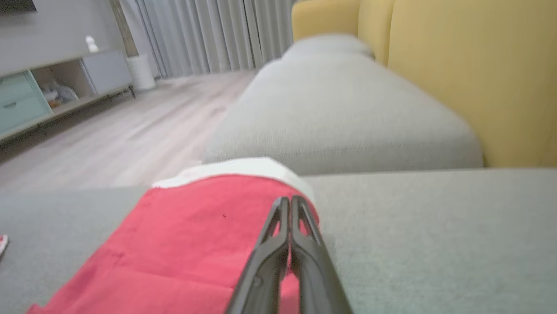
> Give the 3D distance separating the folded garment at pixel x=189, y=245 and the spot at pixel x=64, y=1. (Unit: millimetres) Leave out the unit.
3332
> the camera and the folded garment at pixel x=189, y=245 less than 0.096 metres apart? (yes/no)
no
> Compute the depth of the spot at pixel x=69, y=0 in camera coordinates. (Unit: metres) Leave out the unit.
2.498
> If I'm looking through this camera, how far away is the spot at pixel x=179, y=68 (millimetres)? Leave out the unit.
3653
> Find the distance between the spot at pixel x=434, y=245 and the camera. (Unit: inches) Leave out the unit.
7.5
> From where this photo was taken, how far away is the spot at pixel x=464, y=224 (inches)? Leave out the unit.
8.3
